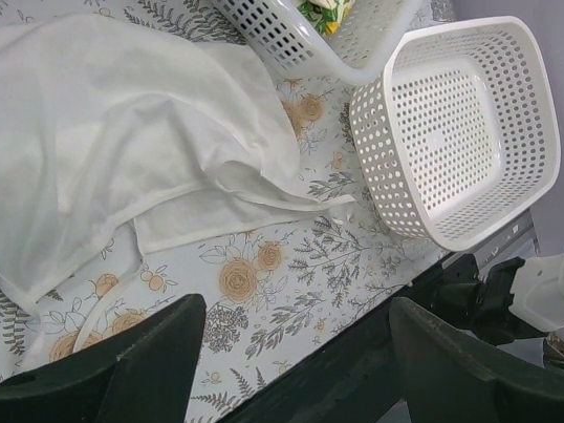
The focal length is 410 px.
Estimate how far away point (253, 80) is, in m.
0.38
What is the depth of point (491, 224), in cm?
49.5
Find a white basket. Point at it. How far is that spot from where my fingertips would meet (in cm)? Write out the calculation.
Where the fingertips would meet: pixel (296, 305), depth ≈ 14.9 cm
White basket: pixel (456, 135), depth ≈ 59.7 cm
Forward = object depth - fingertip depth = 59.7 - 14.9 = 44.8 cm
Right of the fingertips ≈ 23.0 cm
Down from the fingertips ≈ -19.2 cm
Distance = sqrt(forward^2 + right^2 + down^2) = sqrt(44.8^2 + 23.0^2 + (-19.2)^2) = 53.9 cm
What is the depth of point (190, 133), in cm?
33.4
